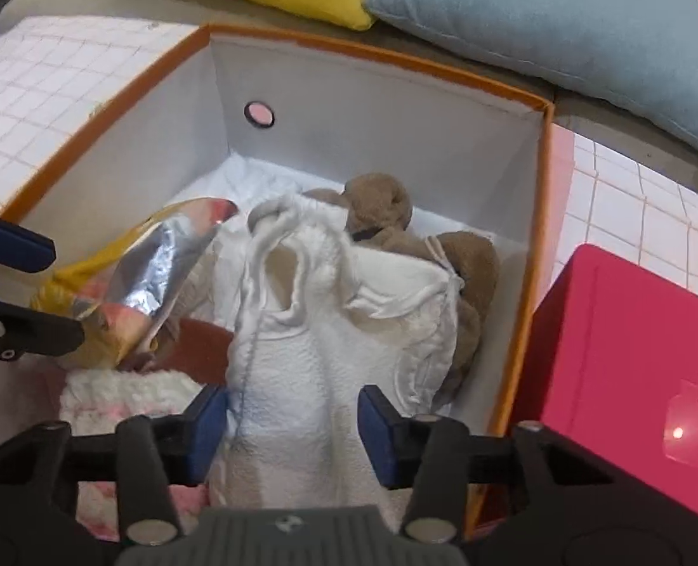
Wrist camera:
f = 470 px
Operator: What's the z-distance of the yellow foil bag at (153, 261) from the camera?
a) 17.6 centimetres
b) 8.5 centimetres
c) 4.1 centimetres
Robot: a
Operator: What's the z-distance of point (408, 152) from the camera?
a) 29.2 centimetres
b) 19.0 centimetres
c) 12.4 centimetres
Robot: a
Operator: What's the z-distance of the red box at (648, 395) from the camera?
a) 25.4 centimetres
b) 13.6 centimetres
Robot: b
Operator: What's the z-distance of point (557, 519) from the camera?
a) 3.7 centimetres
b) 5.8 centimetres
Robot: b
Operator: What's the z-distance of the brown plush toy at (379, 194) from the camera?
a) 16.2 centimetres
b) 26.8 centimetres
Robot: b
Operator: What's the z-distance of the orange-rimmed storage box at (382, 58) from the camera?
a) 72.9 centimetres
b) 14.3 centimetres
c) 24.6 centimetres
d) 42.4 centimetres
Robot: c
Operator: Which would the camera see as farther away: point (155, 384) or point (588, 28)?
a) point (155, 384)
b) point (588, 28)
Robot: b
